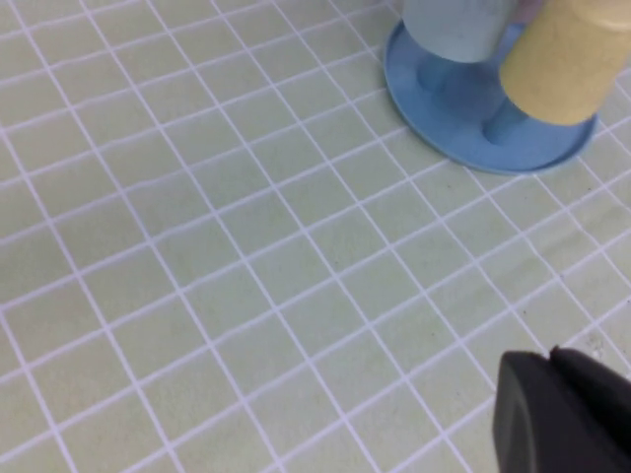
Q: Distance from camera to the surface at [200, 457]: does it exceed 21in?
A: no
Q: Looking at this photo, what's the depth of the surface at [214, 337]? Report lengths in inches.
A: 14.7in
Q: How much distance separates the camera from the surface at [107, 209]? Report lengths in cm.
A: 40.1cm
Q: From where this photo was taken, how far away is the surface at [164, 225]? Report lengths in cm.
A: 40.2cm
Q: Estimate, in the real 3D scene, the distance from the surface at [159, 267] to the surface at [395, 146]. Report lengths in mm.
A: 206mm
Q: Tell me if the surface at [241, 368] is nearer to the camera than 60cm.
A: yes
